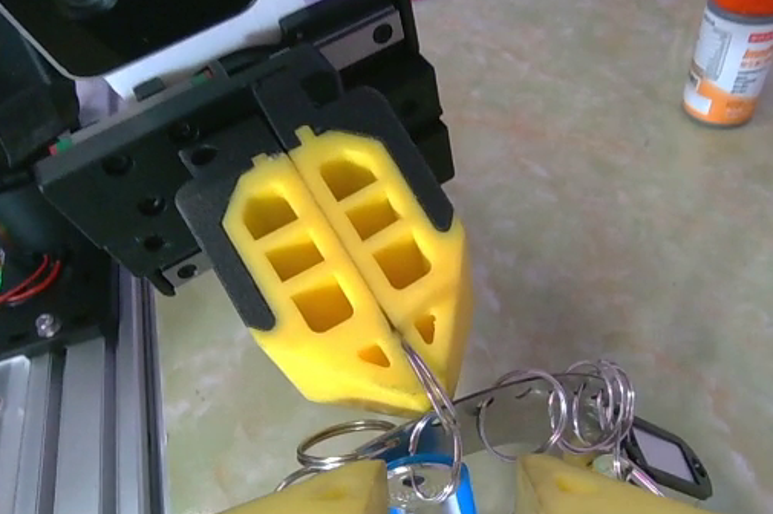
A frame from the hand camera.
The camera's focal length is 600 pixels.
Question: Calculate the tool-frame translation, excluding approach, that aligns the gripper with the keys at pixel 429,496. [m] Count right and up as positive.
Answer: (-0.004, -0.024)

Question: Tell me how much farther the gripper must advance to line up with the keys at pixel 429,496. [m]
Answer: 0.020

